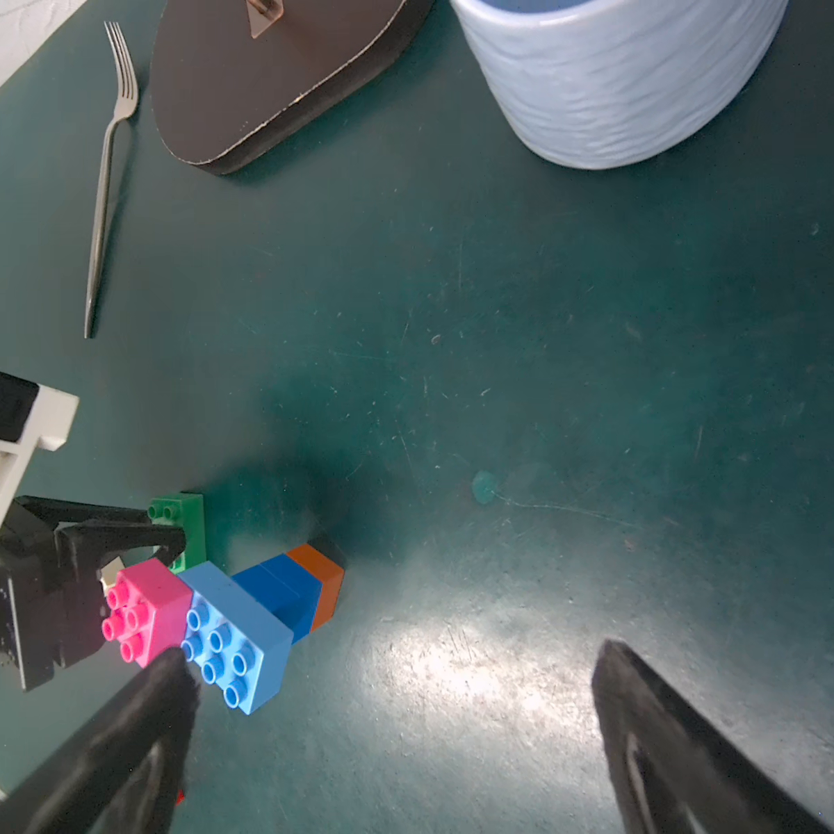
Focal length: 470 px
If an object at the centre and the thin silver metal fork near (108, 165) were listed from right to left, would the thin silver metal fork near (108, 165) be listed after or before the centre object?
After

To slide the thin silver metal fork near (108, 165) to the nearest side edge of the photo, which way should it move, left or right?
Left

